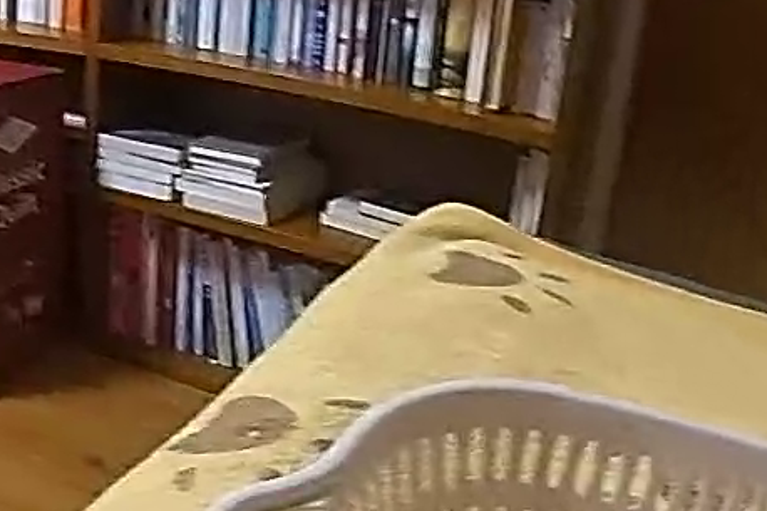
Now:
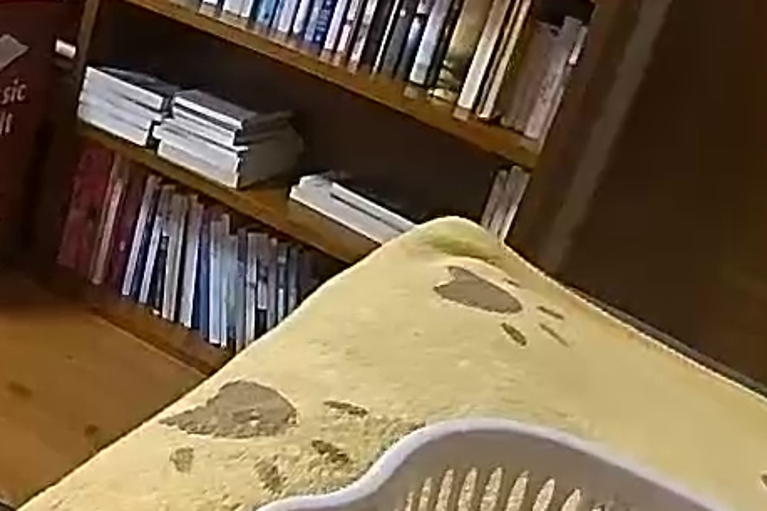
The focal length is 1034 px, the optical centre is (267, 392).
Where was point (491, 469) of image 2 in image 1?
[469, 431]
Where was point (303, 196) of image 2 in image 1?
[333, 219]
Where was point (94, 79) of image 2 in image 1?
[108, 144]
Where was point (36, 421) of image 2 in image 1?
hidden
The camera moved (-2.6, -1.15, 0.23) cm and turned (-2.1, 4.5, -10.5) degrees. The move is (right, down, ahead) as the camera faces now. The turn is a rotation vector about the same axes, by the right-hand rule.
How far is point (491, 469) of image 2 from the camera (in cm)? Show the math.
Same point in image 1: (469, 431)
Lens distortion: small
Without the rotation = (469, 431) rotated by (2.1, -4.5, 10.5) degrees = (379, 421)
Disparity in x = 379 - 491 = -112 px
Pixels from centre = 379 - 267 = 112 px
Depth = (focal length * move right - pixels from centre * move ahead) / disparity = (1034 * (-2.6) - 112 * 0.23) / (-112) = (-2688.4 - 25.76) / (-112) = -2714.16 / (-112) = 24.2 cm
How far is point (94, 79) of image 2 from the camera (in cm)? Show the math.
Same point in image 1: (108, 144)
Lens distortion: too large to triangulate
Estimated depth: about 172.5 cm
